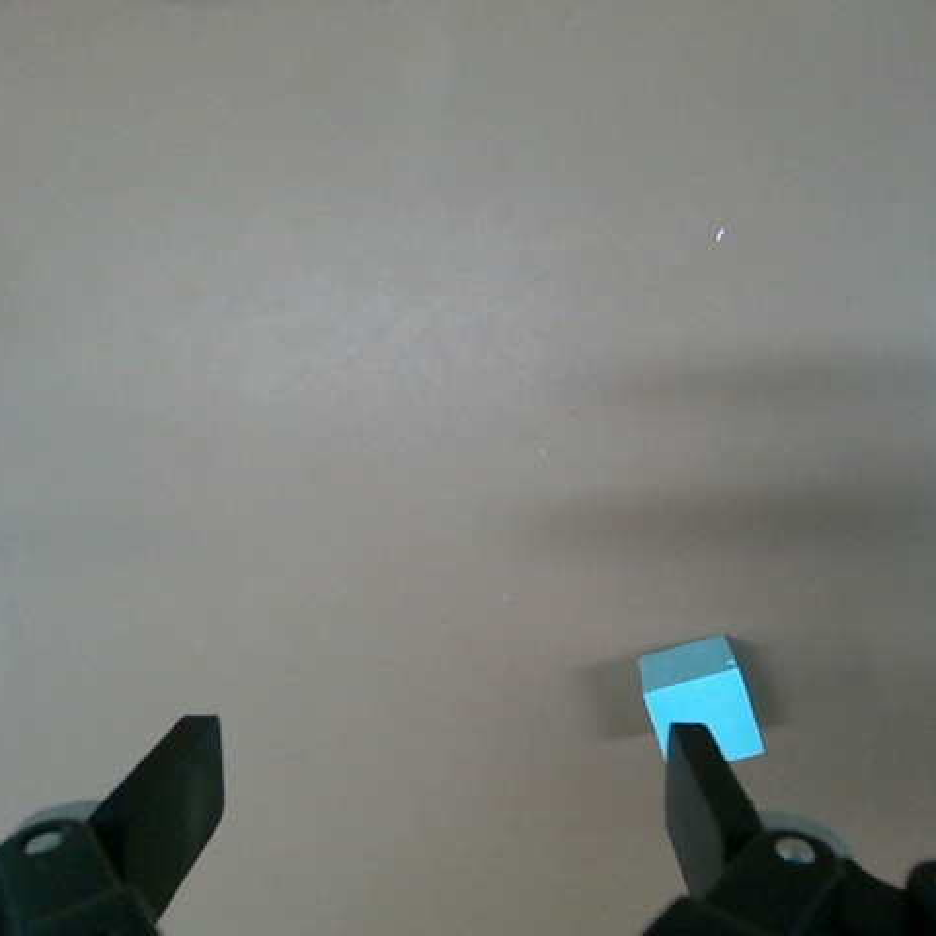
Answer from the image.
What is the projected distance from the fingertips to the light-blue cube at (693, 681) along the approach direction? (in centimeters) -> 30.3 centimeters
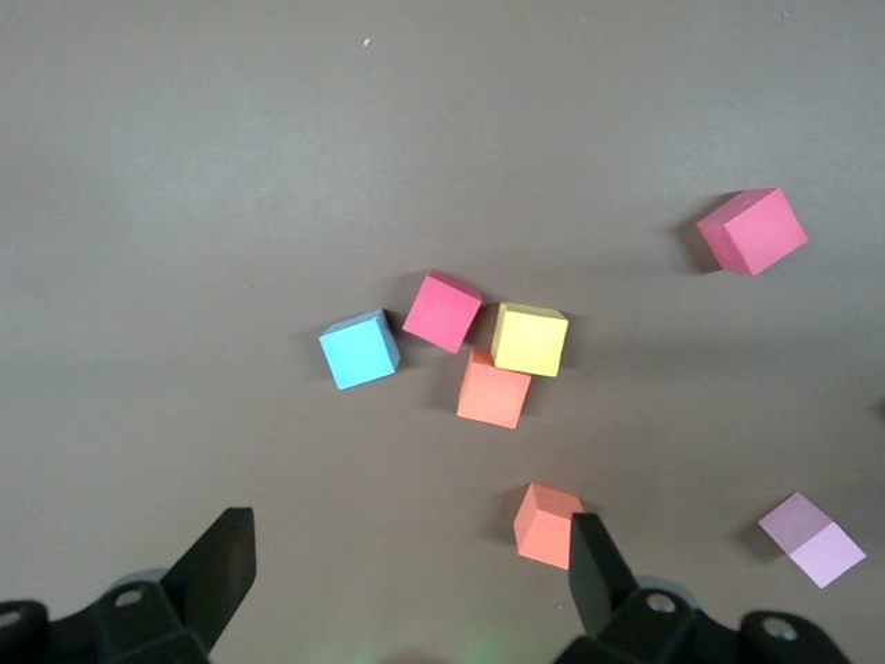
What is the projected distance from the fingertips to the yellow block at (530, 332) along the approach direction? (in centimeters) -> 37.2 centimeters
